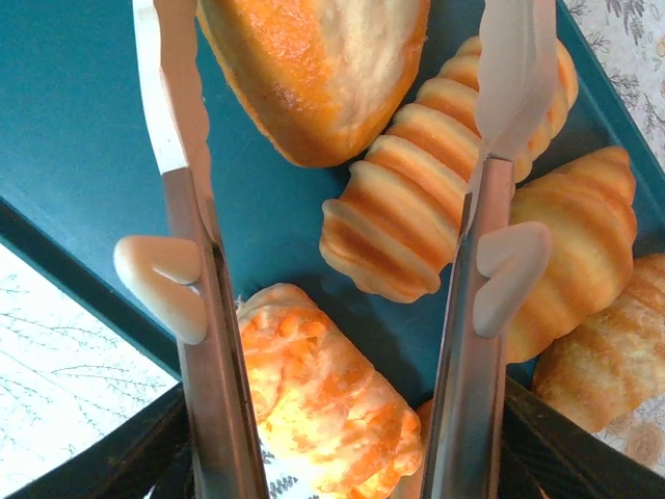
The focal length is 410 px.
[request] Which side of the ridged roll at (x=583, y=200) do I nudge, right or left, so it ends up closer to the middle of the image?
[reply] right
[request] If this photo were mirrored left-to-right, would the croissant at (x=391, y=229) appear on the right or left of the ridged roll?
[reply] right
